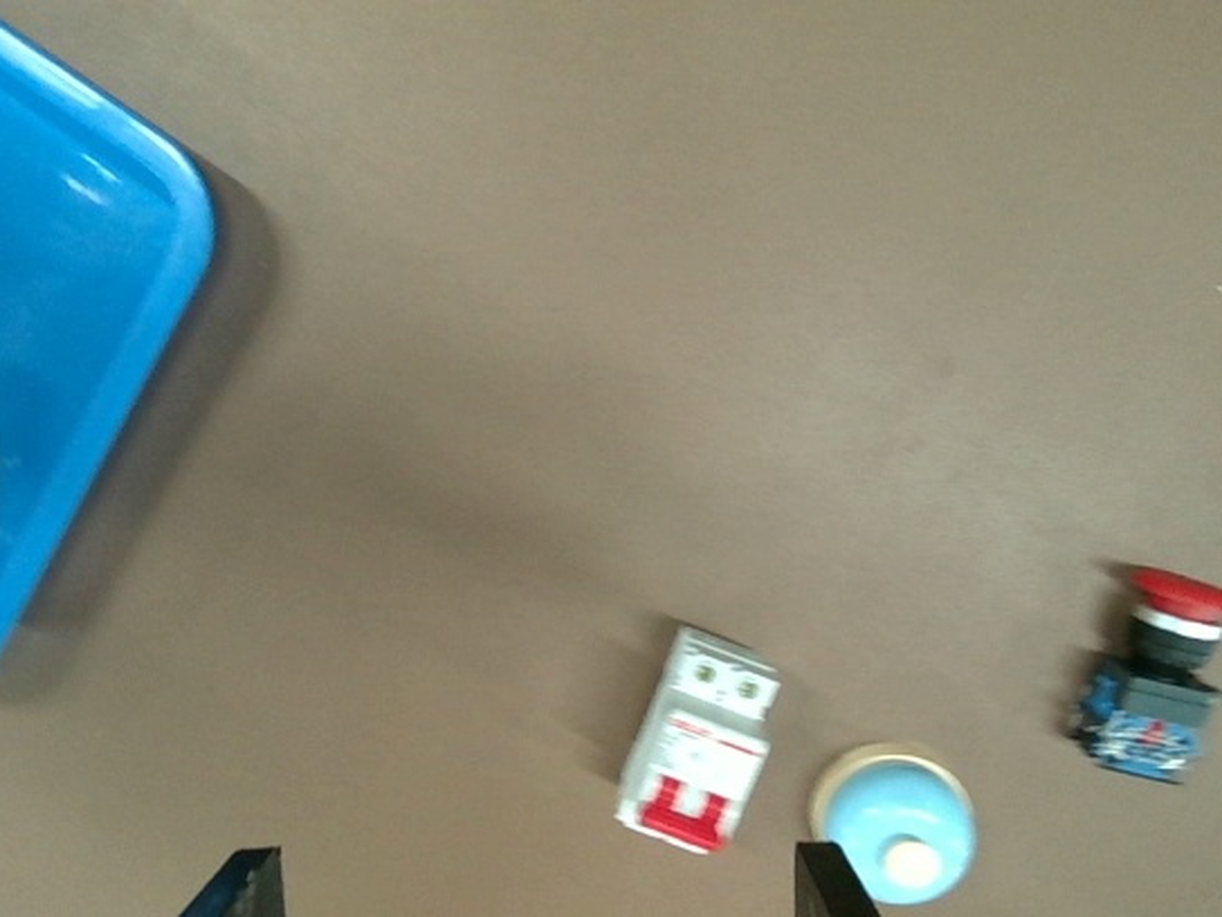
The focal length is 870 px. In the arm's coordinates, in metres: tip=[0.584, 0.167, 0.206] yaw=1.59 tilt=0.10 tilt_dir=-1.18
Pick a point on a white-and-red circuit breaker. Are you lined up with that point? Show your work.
White-and-red circuit breaker: at (692, 769)
Spot straight below the gripper: (613, 607)
Gap right in the image: about 0.032 m
Gap up in the image: about -0.045 m
Image right, in the arm's axes = (cos(yaw), sin(yaw)) = (cos(1.59), sin(1.59)) = (-0.019, 1.000)
Image up, in the arm's axes = (-sin(yaw), cos(yaw)) = (-1.000, -0.019)
Move = gap right * image right + gap up * image up = 0.032 * (-0.019, 1.000) + (-0.045) * (-1.000, -0.019) = (0.044, 0.033) m
New position = tip + move = (0.584, 0.167) + (0.044, 0.033) = (0.628, 0.200) m
Length of the move = sqrt(0.044^2 + 0.033^2) = 0.055 m
Lined up (within 0.02 m)? 0.055 >= 0.02, so no
